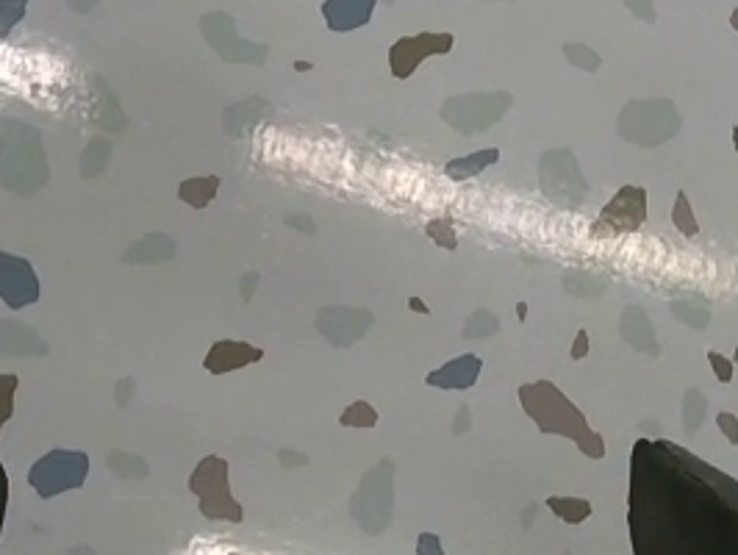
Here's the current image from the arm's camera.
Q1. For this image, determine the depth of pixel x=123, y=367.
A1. It's 283 mm away.

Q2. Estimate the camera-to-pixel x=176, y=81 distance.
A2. Close to 284 mm.

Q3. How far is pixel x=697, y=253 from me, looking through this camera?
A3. Pixel x=697, y=253 sits about 312 mm away.

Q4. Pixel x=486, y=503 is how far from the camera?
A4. Depth: 301 mm.

